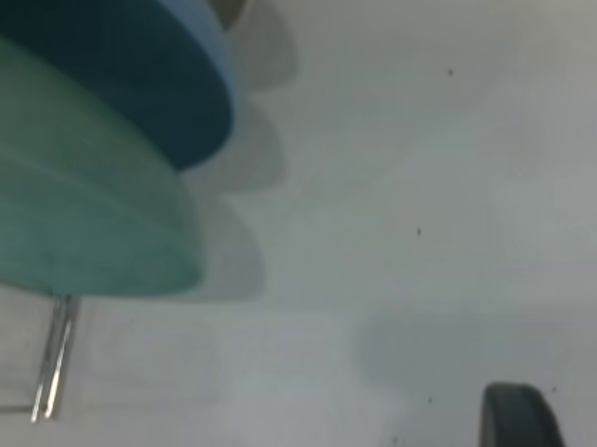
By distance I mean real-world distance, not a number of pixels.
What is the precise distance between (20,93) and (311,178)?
17.2 cm

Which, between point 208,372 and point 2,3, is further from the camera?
point 208,372

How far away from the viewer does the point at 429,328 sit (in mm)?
299

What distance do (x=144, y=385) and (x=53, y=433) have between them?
1.32 inches

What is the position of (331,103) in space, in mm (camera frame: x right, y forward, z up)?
(12, 316, 44)

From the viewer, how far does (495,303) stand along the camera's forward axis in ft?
0.984

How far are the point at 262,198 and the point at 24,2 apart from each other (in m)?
0.149

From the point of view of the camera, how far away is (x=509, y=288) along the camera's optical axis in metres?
0.301

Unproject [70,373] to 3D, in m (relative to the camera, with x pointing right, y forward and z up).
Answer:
(-0.077, 0.297, -0.051)

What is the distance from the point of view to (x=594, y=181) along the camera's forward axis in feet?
1.011

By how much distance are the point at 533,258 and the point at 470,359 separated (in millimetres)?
42

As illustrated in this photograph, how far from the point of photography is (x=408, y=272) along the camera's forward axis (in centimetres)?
30.3

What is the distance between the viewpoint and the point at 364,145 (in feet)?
1.024

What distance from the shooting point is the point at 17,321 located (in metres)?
0.301

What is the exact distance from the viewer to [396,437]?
0.291 meters

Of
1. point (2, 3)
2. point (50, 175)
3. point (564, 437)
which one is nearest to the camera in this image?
point (50, 175)

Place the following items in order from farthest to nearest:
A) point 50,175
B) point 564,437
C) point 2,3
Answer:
point 564,437 → point 2,3 → point 50,175

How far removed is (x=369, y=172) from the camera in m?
0.310

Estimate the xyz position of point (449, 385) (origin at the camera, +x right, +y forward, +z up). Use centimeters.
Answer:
(5.2, 29.5, -5.5)

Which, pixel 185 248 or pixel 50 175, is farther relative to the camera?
pixel 185 248

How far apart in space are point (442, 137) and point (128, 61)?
0.151m

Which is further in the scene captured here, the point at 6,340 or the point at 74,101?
the point at 6,340
